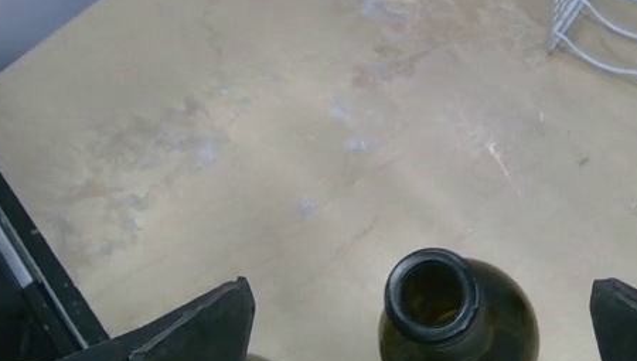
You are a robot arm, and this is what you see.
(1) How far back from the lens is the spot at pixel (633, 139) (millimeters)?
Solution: Approximately 468 mm.
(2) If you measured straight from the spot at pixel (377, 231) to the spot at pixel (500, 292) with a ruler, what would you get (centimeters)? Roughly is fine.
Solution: Approximately 25 cm.
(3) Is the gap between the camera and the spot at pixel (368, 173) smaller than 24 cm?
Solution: Nope.
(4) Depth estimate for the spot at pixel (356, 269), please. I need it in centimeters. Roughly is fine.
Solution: Approximately 50 cm.
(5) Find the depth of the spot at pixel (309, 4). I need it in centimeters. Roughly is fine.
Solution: Approximately 60 cm.
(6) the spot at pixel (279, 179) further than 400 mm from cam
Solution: Yep.
